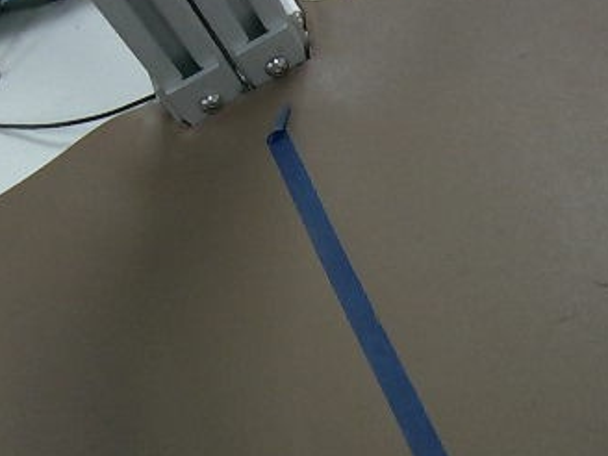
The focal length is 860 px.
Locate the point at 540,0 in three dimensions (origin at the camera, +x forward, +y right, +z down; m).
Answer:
(0.360, 0.100, -0.097)

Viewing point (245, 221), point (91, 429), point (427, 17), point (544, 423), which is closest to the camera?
point (544, 423)

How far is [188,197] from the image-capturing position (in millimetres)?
376

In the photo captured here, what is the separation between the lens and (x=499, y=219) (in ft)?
1.016

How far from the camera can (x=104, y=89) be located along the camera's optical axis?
0.615m

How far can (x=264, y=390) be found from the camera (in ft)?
1.018

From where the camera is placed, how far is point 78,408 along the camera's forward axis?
0.339 metres

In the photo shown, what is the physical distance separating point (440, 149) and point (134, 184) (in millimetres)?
139

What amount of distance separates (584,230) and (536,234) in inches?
0.67

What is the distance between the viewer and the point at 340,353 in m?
0.306

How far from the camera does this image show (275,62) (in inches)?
14.90

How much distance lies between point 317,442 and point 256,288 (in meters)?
0.071

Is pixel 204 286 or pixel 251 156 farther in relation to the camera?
pixel 251 156

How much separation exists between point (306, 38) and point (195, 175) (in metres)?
0.078

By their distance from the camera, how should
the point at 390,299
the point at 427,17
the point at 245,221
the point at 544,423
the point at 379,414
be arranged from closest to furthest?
1. the point at 544,423
2. the point at 379,414
3. the point at 390,299
4. the point at 245,221
5. the point at 427,17

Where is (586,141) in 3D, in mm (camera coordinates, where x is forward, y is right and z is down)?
(313, 106, -33)

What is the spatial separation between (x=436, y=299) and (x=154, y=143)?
162 mm

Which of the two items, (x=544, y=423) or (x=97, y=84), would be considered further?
(x=97, y=84)

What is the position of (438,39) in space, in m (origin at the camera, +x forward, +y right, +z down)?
(0.371, 0.058, -0.082)

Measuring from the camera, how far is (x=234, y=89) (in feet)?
1.262

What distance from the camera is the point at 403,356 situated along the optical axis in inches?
11.63

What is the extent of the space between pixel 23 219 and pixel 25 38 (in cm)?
31.8
